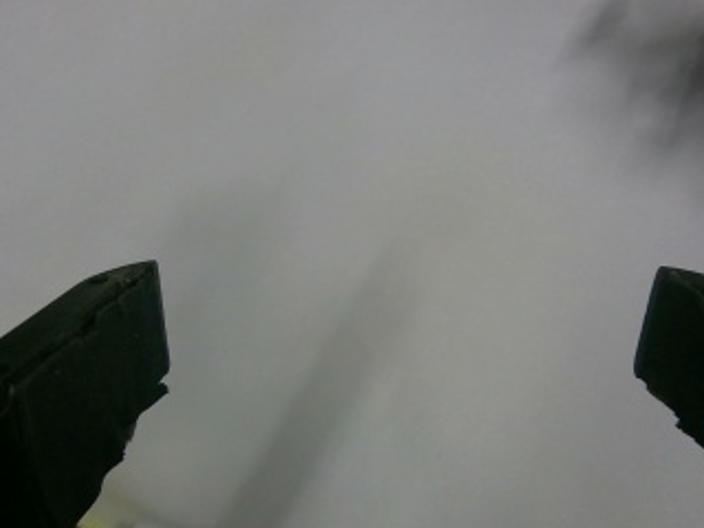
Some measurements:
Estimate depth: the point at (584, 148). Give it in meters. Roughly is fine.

Around 0.30 m.

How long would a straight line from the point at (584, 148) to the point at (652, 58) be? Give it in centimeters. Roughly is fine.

About 11 cm apart.

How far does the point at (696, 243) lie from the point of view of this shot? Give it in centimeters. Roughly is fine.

Looks like 28 cm.

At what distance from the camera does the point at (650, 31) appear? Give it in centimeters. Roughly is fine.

34 cm or so.

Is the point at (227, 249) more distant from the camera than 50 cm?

no

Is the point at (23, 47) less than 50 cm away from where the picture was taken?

yes

